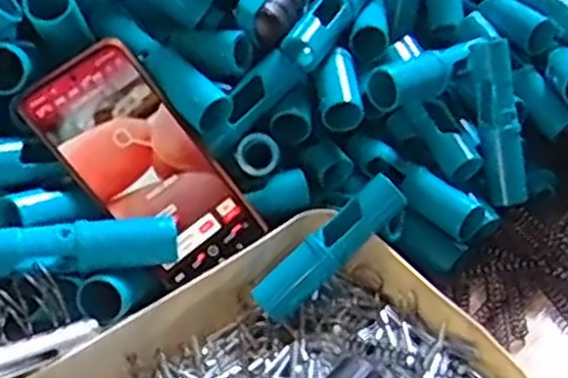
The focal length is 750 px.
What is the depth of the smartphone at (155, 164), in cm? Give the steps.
Edges: (59, 66), (216, 265)
True span across the line of sight: about 16.5 cm
Apparent span = sqrt((216 - 59)^2 + (265 - 66)^2) = 253 px
Depth = focal length * true span / apparent span = 750 * 16.5 / 253 = 48.9 cm
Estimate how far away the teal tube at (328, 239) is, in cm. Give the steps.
Edges: (262, 312), (395, 185)
True span across the line of sight: about 12.4 cm
Apparent span = sqrt((395 - 262)^2 + (312 - 185)^2) = 184 px
Depth = focal length * true span / apparent span = 750 * 12.4 / 184 = 50.5 cm
